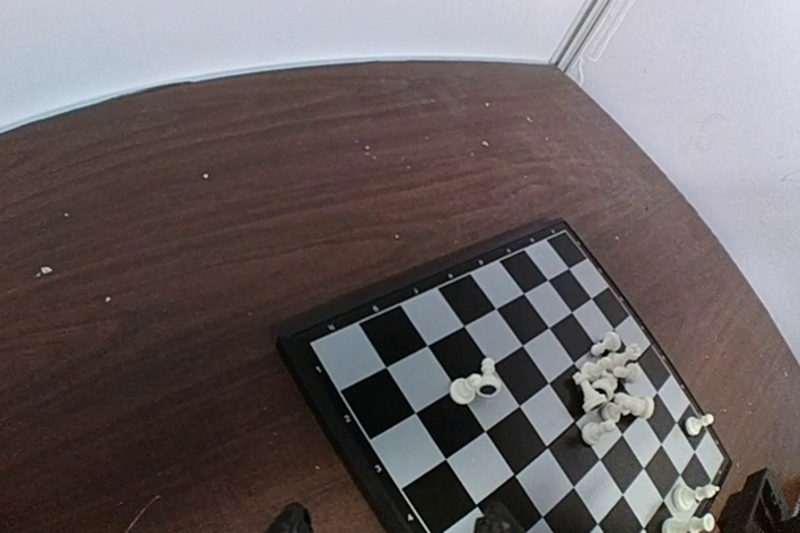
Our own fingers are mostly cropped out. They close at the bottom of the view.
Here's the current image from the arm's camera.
how much the gripper must go left-right, up-down and front-back for touching the white pawn at (675, 529)?
(A) 197 millimeters right, then 161 millimeters up, then 87 millimeters forward
(B) 197 millimeters right, then 161 millimeters down, then 87 millimeters forward
(C) 197 millimeters left, then 161 millimeters up, then 87 millimeters forward
(D) 197 millimeters left, then 161 millimeters down, then 87 millimeters forward
Answer:
B
How far is it, along the gripper's heading, from the fingertips to the board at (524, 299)?
(A) 366 millimeters
(B) 224 millimeters
(C) 137 millimeters
(D) 598 millimeters
Answer:
B
How far does the small pawn at (594, 431) sit from the gripper fingertips?
(A) 365 millimeters
(B) 140 millimeters
(C) 226 millimeters
Answer:
C
sideways move needed to align with the board?
(A) 94 millimeters right
(B) 94 millimeters left
Answer:
A
